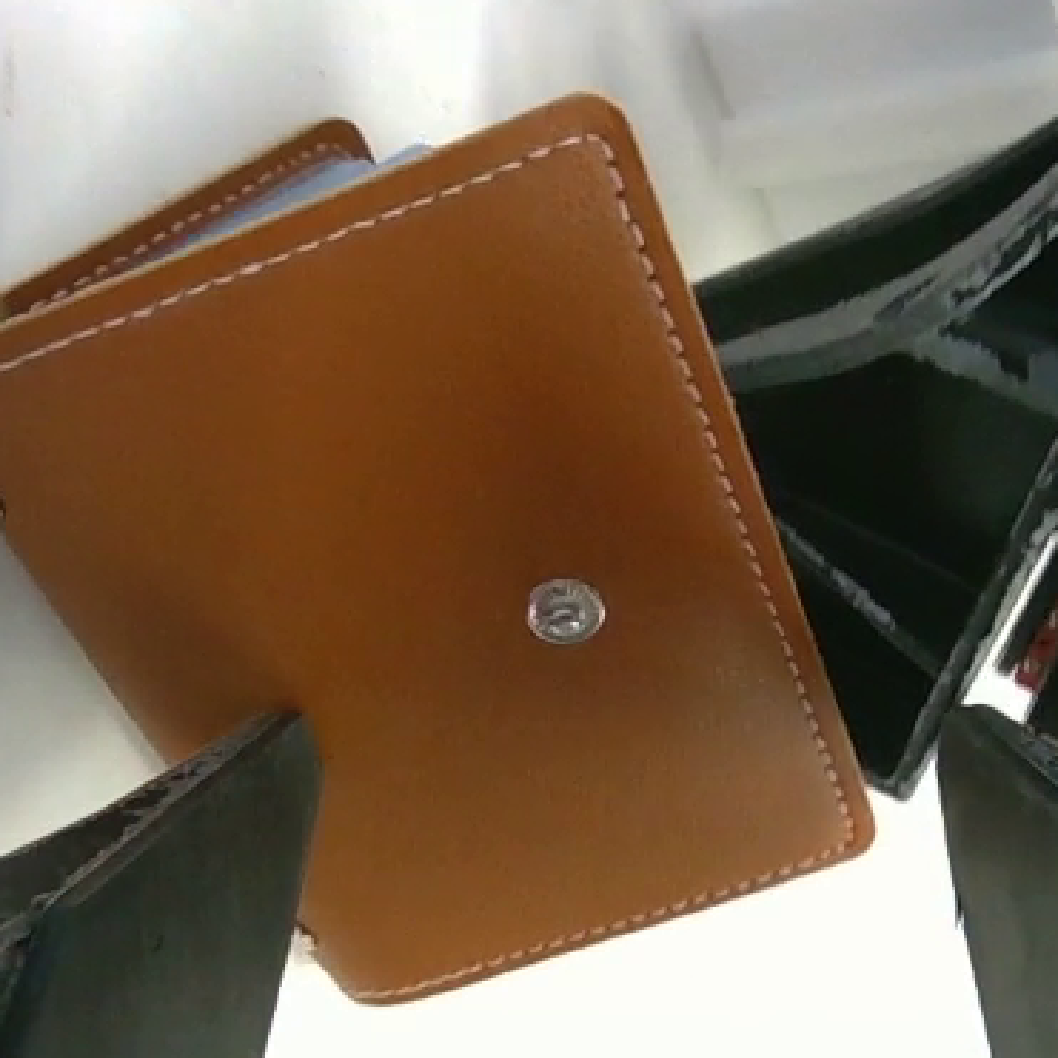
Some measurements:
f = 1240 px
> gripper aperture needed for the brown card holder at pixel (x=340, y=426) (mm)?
78 mm
